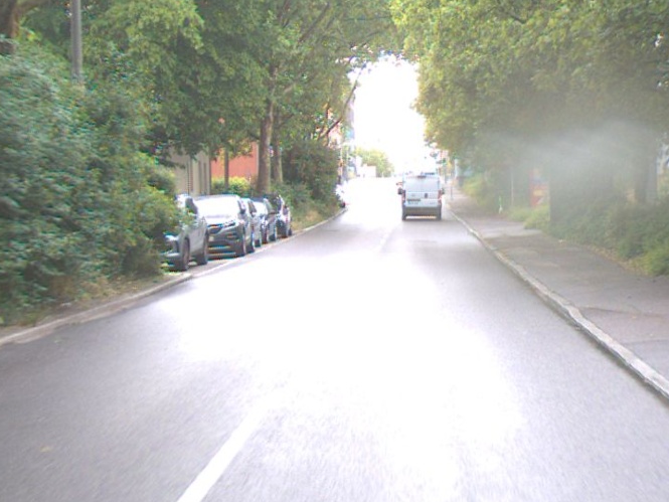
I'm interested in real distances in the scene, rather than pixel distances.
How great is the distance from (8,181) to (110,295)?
715 cm

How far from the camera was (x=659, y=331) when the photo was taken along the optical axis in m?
18.0

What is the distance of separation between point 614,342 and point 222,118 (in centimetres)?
4676

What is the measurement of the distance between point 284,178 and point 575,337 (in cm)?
5800

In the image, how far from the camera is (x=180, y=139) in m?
65.2

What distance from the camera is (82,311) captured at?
73.2 feet

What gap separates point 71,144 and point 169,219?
914 cm

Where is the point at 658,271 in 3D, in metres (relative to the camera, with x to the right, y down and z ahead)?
(5.77, 0.34, 28.60)

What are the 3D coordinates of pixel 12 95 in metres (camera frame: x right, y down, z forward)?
(-3.73, -1.73, 19.23)

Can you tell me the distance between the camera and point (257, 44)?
6294 cm

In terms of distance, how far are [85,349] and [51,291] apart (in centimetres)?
595

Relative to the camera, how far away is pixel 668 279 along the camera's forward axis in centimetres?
2645

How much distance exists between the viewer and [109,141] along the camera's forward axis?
22754 mm

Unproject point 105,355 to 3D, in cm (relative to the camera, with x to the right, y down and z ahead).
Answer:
(-237, 103, 1717)

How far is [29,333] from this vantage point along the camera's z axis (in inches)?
743

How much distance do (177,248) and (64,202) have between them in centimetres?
1574

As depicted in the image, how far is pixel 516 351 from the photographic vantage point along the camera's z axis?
665 inches

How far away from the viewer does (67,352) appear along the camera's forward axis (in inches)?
674
